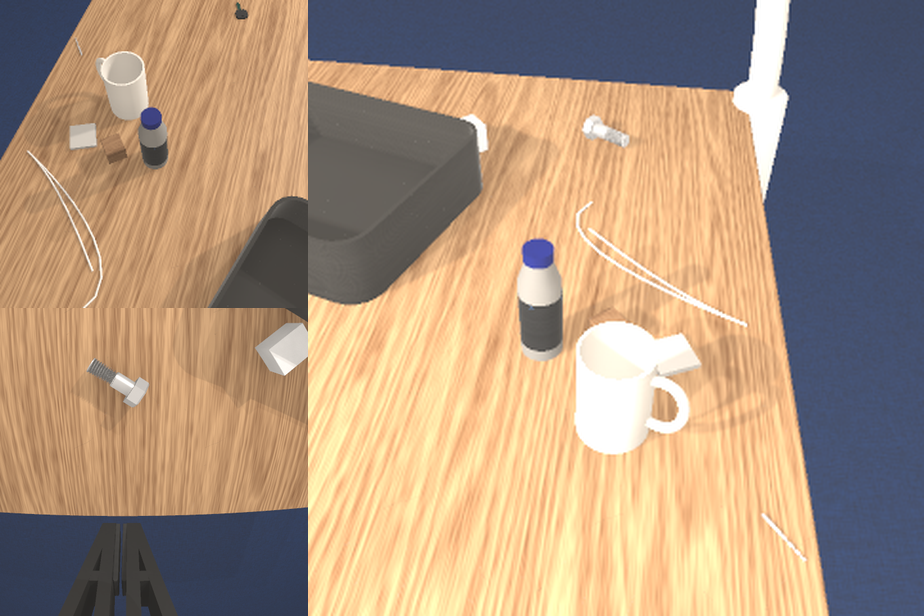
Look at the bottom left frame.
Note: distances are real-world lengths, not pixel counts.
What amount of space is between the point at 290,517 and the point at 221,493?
1.405 meters

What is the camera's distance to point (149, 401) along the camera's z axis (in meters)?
0.329

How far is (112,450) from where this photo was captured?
35.5 centimetres

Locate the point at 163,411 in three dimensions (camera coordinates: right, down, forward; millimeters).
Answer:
(13, -65, 335)

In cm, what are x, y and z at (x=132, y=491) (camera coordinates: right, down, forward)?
(-3.1, 4.3, 38.6)

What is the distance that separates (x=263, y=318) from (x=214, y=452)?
19.3 cm

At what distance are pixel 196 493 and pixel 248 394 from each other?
0.530ft

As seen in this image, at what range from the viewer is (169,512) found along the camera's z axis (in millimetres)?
406

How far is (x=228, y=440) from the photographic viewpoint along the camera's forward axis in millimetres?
359

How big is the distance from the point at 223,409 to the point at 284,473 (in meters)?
0.153

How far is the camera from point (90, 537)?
149.9 cm

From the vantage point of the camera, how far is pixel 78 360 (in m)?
0.300

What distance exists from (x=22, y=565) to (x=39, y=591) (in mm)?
315

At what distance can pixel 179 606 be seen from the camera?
1.871 metres

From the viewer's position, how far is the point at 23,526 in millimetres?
1446

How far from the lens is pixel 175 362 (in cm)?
30.8

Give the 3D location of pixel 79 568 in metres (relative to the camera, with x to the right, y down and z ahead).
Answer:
(-0.489, 0.704, 1.619)
